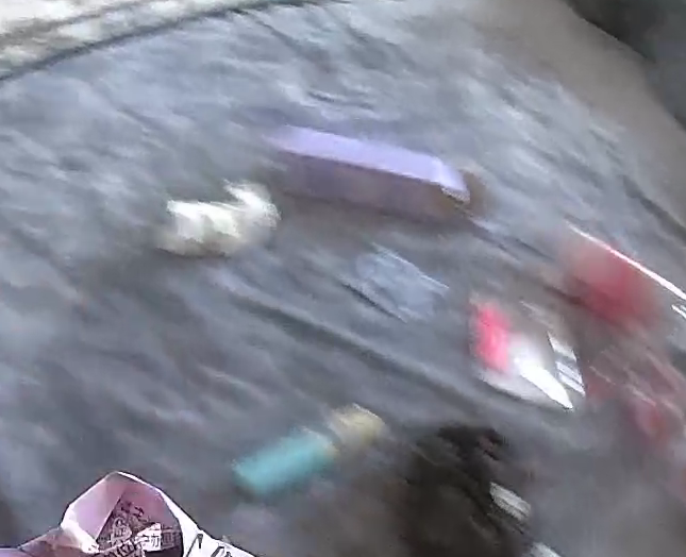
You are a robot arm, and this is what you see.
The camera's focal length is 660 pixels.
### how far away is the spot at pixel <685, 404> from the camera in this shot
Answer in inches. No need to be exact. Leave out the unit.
14

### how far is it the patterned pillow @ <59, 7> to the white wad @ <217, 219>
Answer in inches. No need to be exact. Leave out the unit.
15

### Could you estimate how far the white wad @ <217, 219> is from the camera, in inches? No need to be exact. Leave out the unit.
15

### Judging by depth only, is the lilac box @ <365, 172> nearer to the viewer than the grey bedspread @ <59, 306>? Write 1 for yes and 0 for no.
0

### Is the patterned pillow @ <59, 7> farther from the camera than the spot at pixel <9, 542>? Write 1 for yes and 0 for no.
1

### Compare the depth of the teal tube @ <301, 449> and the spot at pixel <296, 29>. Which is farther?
spot at pixel <296, 29>

